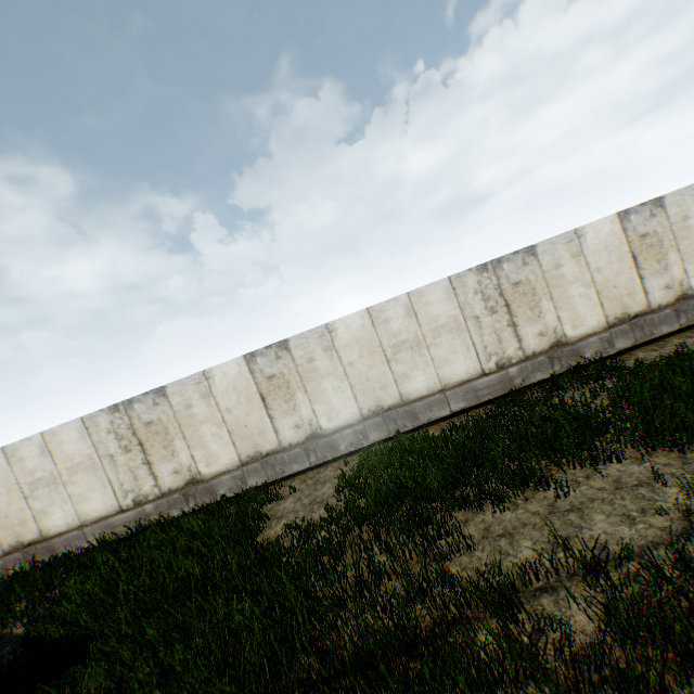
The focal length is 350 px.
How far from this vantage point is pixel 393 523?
19.1ft

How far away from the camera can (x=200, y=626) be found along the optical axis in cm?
498

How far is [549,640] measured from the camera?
11.0 ft

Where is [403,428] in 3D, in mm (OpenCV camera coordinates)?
(1609, 2313, 9805)

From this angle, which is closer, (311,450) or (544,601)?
(544,601)

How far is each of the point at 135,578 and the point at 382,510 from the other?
16.2ft

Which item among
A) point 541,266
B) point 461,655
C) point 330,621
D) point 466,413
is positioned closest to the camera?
point 461,655

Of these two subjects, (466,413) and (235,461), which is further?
(235,461)

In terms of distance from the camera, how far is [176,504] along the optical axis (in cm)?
990

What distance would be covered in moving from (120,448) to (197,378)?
9.77ft

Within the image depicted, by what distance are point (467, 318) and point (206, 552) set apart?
27.0ft

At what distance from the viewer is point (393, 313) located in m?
9.66

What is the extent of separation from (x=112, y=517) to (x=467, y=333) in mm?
11370

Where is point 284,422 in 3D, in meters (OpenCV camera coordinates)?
(-1.76, 2.13, 9.81)

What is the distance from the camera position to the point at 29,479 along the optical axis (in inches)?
389

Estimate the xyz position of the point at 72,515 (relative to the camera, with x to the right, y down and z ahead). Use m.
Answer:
(-7.87, 4.83, 9.94)

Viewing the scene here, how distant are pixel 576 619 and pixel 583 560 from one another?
0.57 metres

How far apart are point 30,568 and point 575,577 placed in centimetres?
1345

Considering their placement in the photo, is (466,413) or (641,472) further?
(466,413)

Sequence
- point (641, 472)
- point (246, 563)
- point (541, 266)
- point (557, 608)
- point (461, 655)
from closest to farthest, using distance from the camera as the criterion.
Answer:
point (461, 655) < point (557, 608) < point (641, 472) < point (246, 563) < point (541, 266)

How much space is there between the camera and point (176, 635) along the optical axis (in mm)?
4766

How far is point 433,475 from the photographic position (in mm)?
6746

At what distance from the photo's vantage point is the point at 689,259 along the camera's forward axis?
31.5 feet
